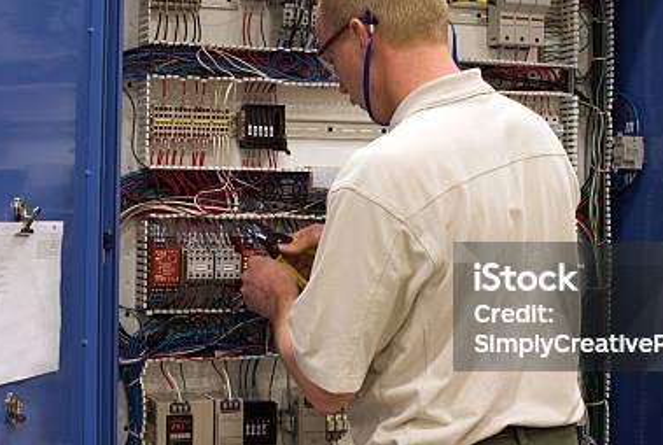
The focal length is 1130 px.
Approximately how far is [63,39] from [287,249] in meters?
0.60

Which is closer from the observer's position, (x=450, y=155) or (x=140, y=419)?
(x=450, y=155)

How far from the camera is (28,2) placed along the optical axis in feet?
6.62

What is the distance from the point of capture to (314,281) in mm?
1674

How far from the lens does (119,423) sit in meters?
2.81

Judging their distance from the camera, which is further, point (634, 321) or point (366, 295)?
point (634, 321)

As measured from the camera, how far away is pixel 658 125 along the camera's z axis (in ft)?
9.54

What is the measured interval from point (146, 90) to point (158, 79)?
0.20ft

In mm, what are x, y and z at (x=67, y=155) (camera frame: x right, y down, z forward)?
(-521, -133, 2234)

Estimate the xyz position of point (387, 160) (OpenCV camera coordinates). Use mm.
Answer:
(81, -90, 1633)

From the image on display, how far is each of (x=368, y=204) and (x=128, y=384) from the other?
1.38m

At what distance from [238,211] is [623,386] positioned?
1.17 metres

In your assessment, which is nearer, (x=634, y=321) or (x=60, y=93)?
(x=60, y=93)

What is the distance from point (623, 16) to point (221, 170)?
120 cm

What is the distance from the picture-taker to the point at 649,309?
115 inches

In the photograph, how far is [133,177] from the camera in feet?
9.16

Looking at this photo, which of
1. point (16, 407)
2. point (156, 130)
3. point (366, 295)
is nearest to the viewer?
point (366, 295)

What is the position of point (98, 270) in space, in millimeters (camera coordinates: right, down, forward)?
(-475, 98, 2322)

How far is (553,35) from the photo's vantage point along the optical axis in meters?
3.13

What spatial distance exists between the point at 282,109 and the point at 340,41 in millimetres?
1014

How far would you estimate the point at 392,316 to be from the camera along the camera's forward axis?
5.47 feet

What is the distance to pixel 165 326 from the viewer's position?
9.30 feet

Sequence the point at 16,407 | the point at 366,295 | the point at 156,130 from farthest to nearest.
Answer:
the point at 156,130
the point at 16,407
the point at 366,295
